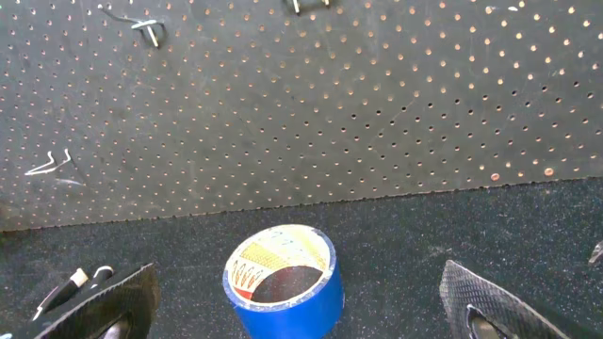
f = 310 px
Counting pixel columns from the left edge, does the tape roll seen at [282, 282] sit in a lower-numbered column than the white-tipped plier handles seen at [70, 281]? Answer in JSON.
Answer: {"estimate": "no"}
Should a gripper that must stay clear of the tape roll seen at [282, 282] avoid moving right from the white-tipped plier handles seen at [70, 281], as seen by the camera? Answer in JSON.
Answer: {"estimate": "yes"}
